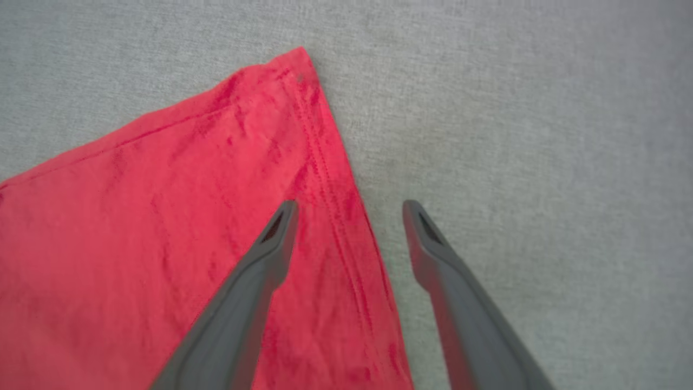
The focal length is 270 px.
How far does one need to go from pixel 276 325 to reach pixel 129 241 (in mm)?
93

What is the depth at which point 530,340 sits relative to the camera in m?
0.15

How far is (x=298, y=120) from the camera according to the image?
0.15m

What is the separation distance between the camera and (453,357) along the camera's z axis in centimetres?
6.3

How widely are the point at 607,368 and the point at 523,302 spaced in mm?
68

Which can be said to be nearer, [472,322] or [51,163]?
[472,322]

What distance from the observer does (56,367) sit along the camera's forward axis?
14.1cm

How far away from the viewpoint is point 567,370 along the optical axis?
148 mm

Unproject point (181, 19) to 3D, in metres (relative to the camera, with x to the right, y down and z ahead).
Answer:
(-0.103, -0.109, 0.163)

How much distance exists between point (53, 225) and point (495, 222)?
252mm

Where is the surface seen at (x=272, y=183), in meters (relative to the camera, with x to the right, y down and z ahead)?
(-0.040, -0.005, 0.147)

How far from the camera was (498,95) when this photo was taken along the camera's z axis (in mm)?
157

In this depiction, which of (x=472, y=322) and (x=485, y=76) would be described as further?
(x=485, y=76)

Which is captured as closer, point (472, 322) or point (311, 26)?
point (472, 322)

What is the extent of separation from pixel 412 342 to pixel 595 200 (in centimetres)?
13.4

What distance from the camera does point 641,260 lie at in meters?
0.15

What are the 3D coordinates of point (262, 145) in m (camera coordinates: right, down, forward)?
(-0.046, -0.027, 0.148)

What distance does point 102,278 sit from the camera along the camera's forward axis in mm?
143

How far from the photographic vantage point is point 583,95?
157 mm

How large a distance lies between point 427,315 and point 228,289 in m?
0.12

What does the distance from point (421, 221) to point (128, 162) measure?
161 millimetres
